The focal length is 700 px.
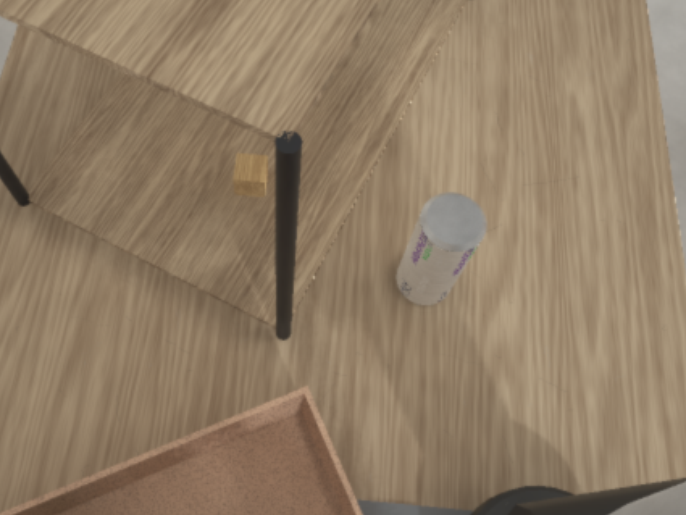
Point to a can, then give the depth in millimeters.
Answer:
(439, 247), 561 millimeters

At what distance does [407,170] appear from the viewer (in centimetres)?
73.8

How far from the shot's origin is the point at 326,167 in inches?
28.52

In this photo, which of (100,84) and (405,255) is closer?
(405,255)

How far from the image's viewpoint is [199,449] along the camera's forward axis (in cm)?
58.3

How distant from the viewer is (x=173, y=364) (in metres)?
0.636

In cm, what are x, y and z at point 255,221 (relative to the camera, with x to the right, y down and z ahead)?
(-8.7, -3.5, 69.3)

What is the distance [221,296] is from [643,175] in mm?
456

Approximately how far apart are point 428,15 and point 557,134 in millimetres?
203

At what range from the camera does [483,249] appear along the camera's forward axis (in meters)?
0.709

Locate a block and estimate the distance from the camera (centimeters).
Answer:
[250, 175], 67.8 centimeters

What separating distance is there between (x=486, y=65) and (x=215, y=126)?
1.028 ft

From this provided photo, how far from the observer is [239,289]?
0.663 metres

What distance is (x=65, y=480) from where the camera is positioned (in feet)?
1.929

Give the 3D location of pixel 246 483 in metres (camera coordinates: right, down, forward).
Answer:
(-0.082, 0.191, 0.596)

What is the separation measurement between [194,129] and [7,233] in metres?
0.214

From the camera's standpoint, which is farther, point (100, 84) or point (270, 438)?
point (100, 84)

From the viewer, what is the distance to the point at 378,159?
733 millimetres
